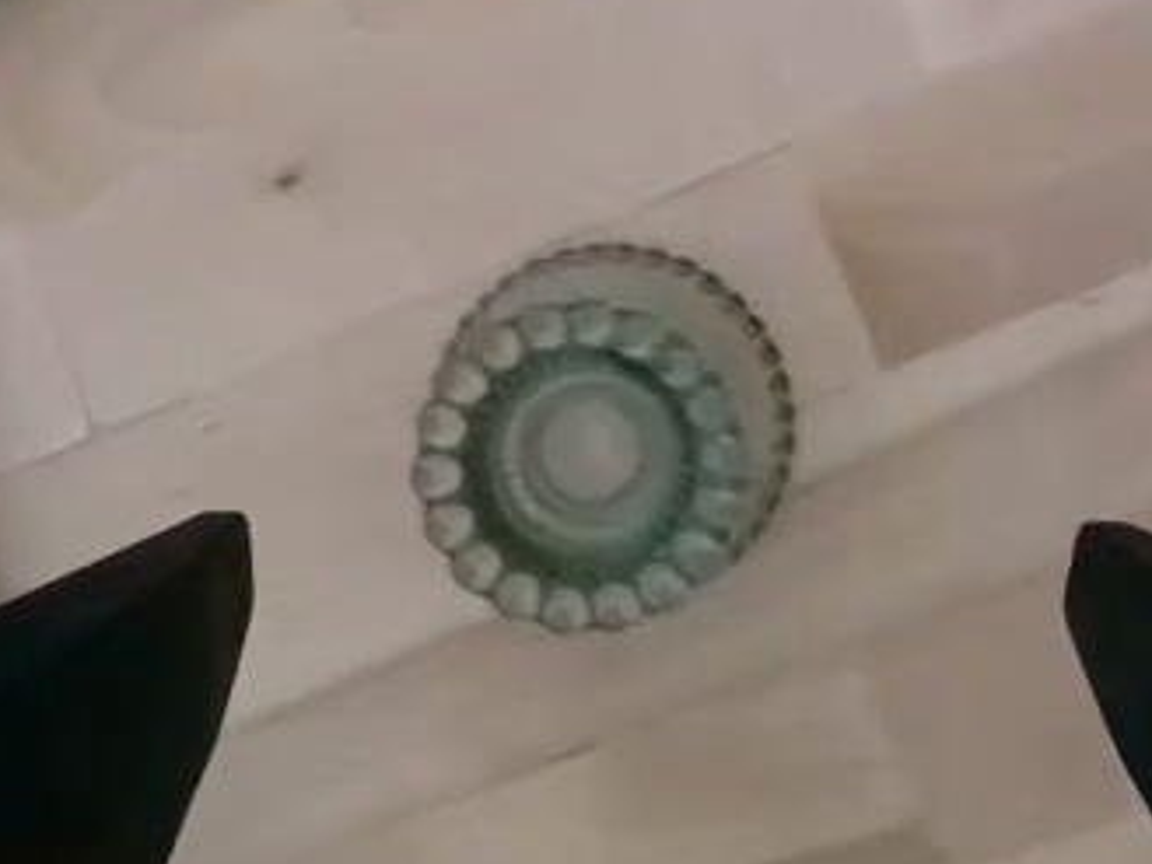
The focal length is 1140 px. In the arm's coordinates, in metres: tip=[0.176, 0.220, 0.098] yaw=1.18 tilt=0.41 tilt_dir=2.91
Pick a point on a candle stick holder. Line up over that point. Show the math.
Candle stick holder: pixel (597, 438)
Spot straight below the gripper: (650, 542)
Error right in the image ≈ -0.006 m
Error up in the image ≈ 0.012 m
Image right, in the arm's axes = (cos(yaw), sin(yaw)) = (cos(1.18), sin(1.18)) = (0.381, 0.925)
Image up, in the arm's axes = (-sin(yaw), cos(yaw)) = (-0.925, 0.381)
Move = error right × image right + error up × image up = -0.006 × (0.381, 0.925) + 0.012 × (-0.925, 0.381) = (-0.013, -0.001) m
Goal = tip + move = (0.176, 0.220) + (-0.013, -0.001) = (0.163, 0.219) m
Length of the move = √((-0.013)² + (-0.001)²) = 0.013 m
Lined up before the move (within 0.02 m)? 0.013 < 0.02, so yes
